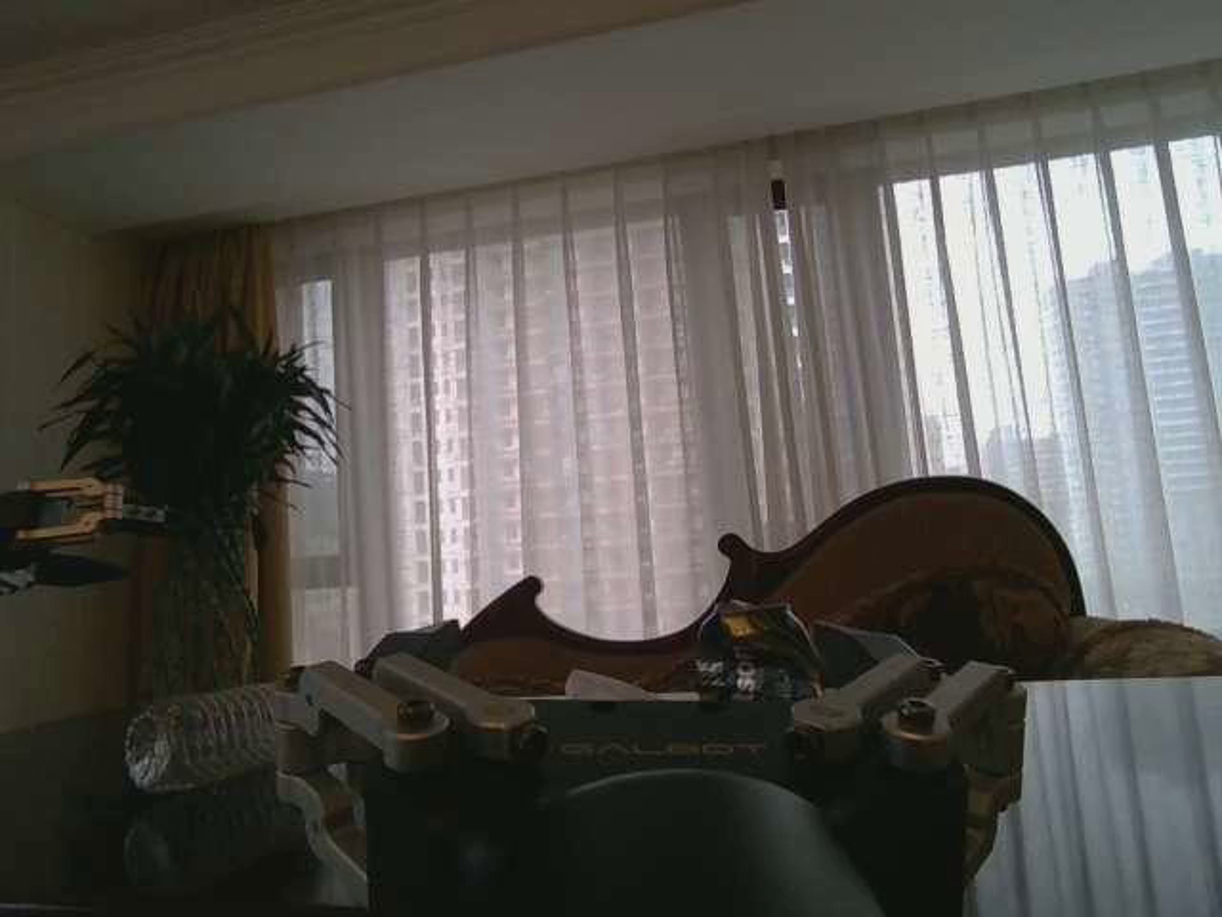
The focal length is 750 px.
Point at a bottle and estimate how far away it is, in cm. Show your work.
Location: (193, 740)
Opposite edges: (194, 695), (208, 782)
Apparent size = √((208 - 194)² + (782 - 695)²) = 88 px
Actual size ≈ 5.8 cm
Depth = focal length · actual size / apparent size = 750 · 5.8 / 88 = 49.4 cm
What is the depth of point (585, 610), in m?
2.61
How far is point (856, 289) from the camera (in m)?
2.60
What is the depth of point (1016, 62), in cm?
216.7
